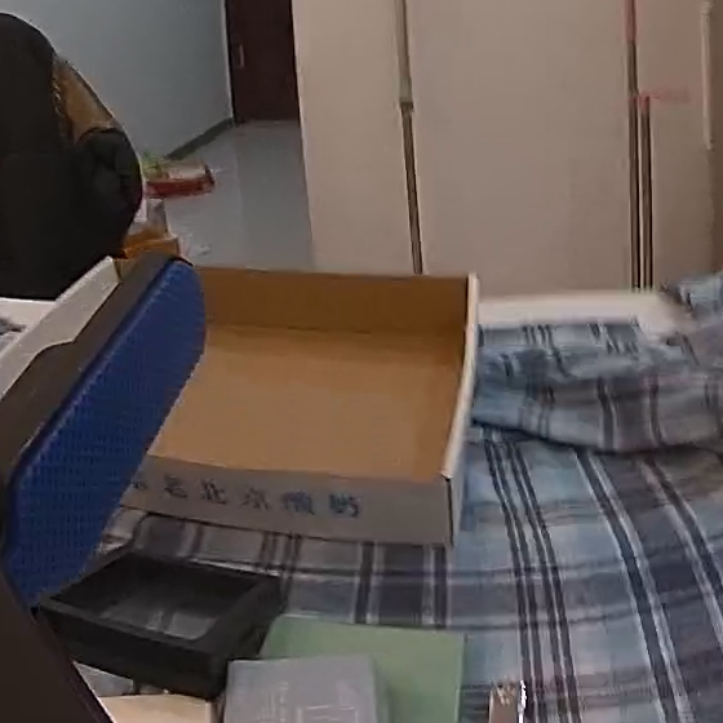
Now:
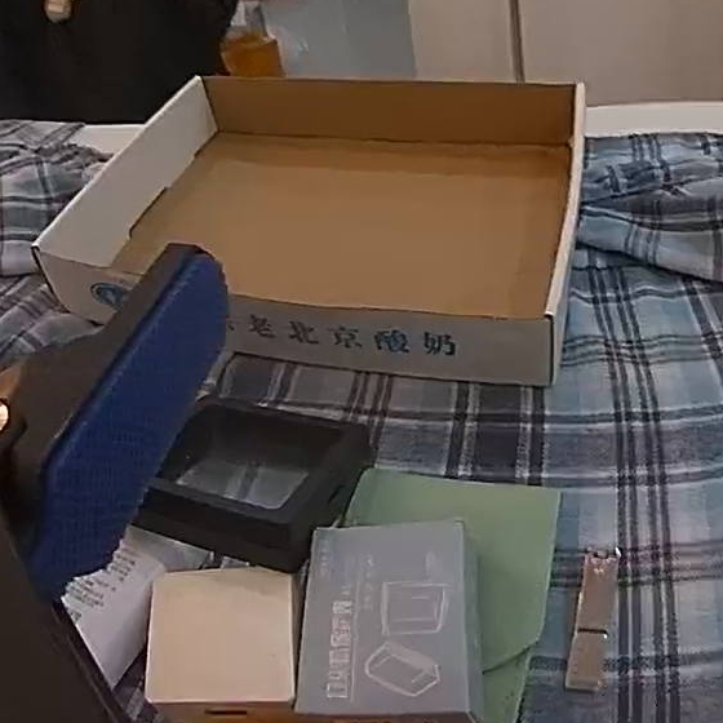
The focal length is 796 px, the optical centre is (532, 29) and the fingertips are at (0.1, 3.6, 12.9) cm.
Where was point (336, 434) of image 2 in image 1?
[248, 584]
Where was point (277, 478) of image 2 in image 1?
[195, 616]
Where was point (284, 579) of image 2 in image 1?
[202, 704]
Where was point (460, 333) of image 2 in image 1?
[364, 495]
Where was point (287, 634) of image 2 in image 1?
out of view
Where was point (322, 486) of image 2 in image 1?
[237, 624]
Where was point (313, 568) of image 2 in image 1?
[230, 695]
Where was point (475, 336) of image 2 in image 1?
[378, 498]
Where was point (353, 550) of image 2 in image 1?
[267, 679]
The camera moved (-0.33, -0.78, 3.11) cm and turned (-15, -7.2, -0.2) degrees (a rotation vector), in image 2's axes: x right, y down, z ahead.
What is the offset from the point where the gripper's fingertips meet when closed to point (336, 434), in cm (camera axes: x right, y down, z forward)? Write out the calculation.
Same point in image 1: (248, 584)
Lens distortion: too large to triangulate
Depth: about 24.6 cm
Right of the camera: about -6.9 cm
Down from the camera: about 14.1 cm
Offset = (right, down, depth) - fingertips = (-6.9, 14.1, 24.6) - (0.1, 3.6, 12.9) = (-7.0, 10.5, 11.7) cm
Would the fingertips close on that exact spot? no
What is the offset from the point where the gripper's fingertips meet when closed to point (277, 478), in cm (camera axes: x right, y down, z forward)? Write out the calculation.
Same point in image 1: (195, 616)
Lens distortion: too large to triangulate
Depth: about 24.1 cm
Right of the camera: about -9.1 cm
Down from the camera: about 16.1 cm
Offset = (right, down, depth) - fingertips = (-9.1, 16.1, 24.1) - (0.1, 3.6, 12.9) = (-9.2, 12.5, 11.2) cm
Would the fingertips close on that exact spot? no
